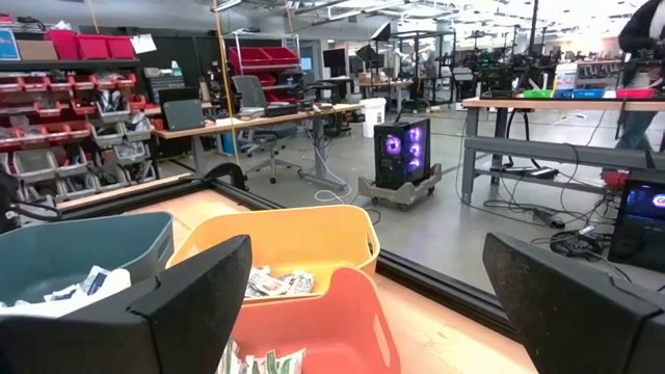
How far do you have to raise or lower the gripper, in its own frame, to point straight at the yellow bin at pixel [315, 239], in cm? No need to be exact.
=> 16 centimeters down.
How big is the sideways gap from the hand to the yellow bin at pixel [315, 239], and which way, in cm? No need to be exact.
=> 3 centimeters to the left.
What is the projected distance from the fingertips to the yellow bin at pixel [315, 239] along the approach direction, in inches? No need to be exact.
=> 12 inches.
